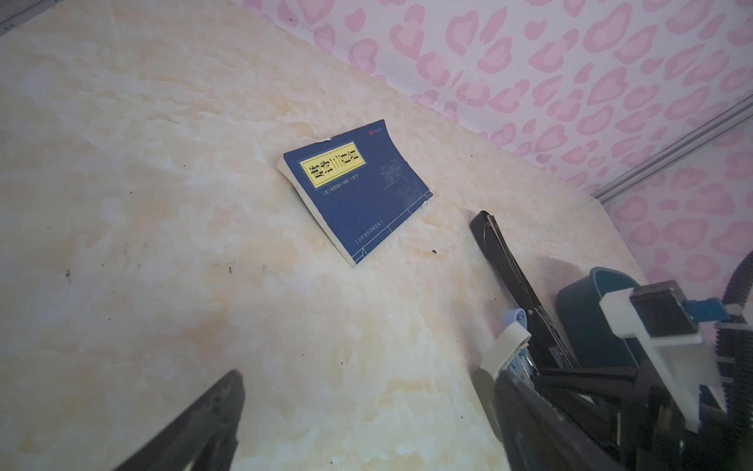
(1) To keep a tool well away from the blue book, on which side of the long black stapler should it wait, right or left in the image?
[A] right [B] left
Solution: [A]
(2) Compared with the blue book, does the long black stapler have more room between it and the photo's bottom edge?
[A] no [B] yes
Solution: [A]
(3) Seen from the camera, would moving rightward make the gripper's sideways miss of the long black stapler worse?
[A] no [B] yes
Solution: [A]
